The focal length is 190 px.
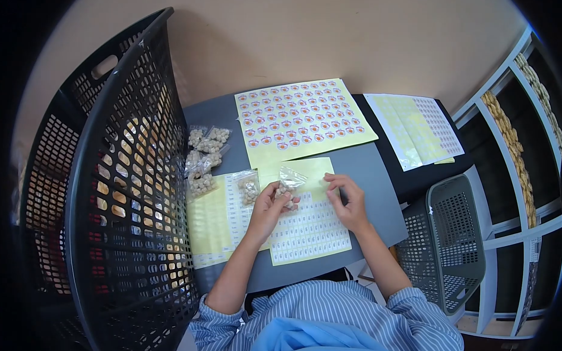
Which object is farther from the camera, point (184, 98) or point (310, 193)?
point (184, 98)

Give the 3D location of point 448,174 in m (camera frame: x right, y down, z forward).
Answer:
(0.677, -0.016, 0.526)

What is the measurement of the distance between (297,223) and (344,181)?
0.408 ft

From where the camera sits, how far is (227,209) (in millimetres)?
365

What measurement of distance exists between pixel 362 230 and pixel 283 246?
6.19 inches

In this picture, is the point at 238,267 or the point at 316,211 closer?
the point at 238,267

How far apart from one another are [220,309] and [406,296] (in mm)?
340

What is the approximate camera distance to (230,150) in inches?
16.55

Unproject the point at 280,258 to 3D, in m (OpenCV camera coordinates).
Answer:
(-0.002, 0.161, 0.334)

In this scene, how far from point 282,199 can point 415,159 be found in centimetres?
49.4

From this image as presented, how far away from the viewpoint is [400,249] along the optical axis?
0.69 metres

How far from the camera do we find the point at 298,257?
0.34m

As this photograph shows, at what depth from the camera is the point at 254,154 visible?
16.06 inches

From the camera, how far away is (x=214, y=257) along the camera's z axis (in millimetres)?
330

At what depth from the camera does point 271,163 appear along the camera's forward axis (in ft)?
1.30

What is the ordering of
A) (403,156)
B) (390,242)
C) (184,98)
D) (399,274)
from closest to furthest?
(399,274)
(390,242)
(184,98)
(403,156)

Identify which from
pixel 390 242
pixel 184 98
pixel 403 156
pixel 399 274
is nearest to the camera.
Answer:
pixel 399 274

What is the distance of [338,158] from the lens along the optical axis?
41.5 centimetres

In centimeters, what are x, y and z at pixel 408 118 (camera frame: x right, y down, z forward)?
(48.4, -22.8, 56.8)

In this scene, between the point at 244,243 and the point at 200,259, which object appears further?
the point at 200,259

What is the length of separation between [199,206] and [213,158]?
10.8 cm

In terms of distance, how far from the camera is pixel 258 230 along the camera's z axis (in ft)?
0.95

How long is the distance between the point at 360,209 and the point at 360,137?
205mm
